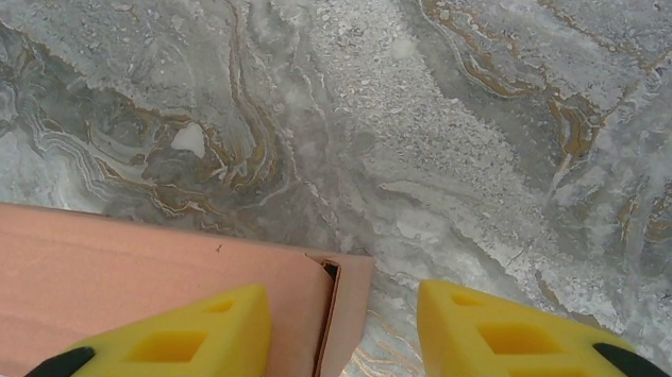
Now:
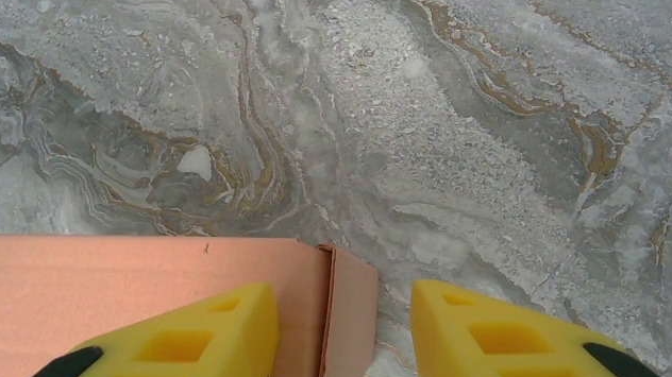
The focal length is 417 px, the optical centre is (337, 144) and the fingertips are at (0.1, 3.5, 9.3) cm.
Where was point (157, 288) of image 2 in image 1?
[161, 276]
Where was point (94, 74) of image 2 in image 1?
[84, 50]
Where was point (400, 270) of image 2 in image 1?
[385, 244]
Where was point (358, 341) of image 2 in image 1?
[352, 326]
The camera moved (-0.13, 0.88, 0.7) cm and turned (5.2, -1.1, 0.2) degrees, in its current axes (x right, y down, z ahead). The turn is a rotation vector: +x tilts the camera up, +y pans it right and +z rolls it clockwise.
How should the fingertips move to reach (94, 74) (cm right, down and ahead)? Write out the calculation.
Same point in image 1: (84, 50)
Lens distortion: small, but there's too little parallax to triangulate reliably
Estimated depth ≈ 26.1 cm
Right of the camera ≈ -15.4 cm
Down from the camera ≈ -4.4 cm
Offset = (right, down, depth) − fingertips = (-15.4, -4.4, 26.1) − (0.1, 3.5, 9.3) = (-15.5, -7.9, 16.8) cm
Between the fingers? no
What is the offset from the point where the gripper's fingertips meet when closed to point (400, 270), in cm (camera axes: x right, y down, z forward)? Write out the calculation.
Same point in image 1: (385, 244)
Lens distortion: small
Without the rotation = (385, 244) rotated by (-5.2, 1.1, -0.2) degrees = (395, 285)
Parallax in y = 285 − 270 = 15 px
Pixels from centre = 285 − 144 = 141 px
Depth = (focal length × move down − pixels from centre × move ahead) ÷ parallax = (417 × 0.88 − 141 × 0.7) ÷ 15 = (366.96 − 98.7) ÷ 15 = 268.26 ÷ 15 = 17.9 cm
Right of the camera = (x − centre x) × depth ÷ focal length = (400 − 337) × 17.9 ÷ 417 = 2.7 cm
Down from the camera = (y − centre y) × depth ÷ focal length = (270 − 144) × 17.9 ÷ 417 = 5.4 cm
Offset = (right, down, depth) − fingertips = (2.7, 5.4, 17.9) − (0.1, 3.5, 9.3) = (2.6, 1.9, 8.6) cm
Between the fingers? no
